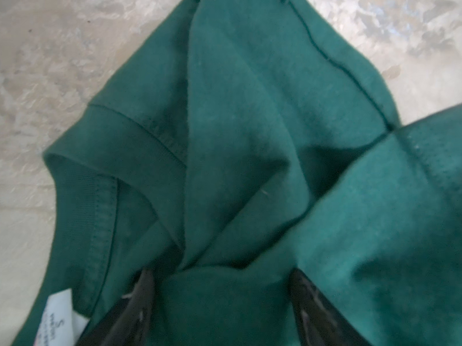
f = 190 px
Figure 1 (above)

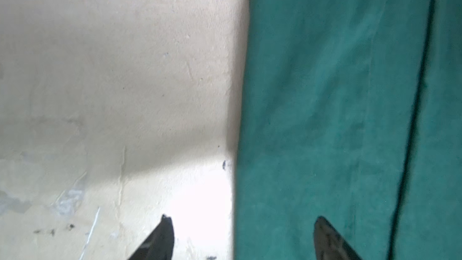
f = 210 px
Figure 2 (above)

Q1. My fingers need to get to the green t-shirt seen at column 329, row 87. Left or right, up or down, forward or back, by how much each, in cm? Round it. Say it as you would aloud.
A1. six centimetres to the right, three centimetres up and eight centimetres forward

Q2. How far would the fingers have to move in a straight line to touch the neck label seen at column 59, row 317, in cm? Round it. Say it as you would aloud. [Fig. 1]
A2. seven centimetres

